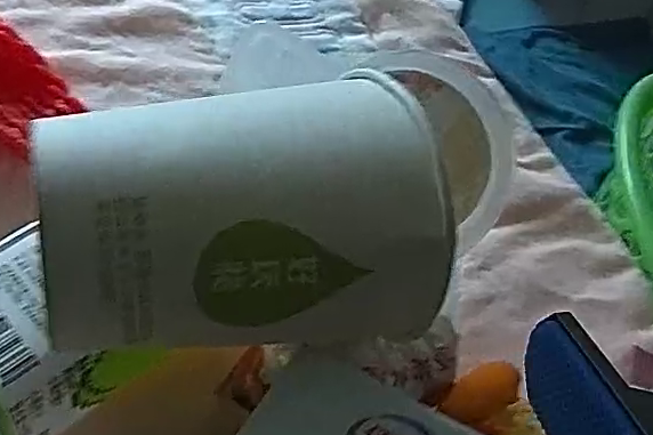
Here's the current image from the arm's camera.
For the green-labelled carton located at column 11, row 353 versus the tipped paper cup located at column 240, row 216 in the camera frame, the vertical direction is down.
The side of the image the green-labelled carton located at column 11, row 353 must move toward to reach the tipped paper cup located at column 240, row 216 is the right.
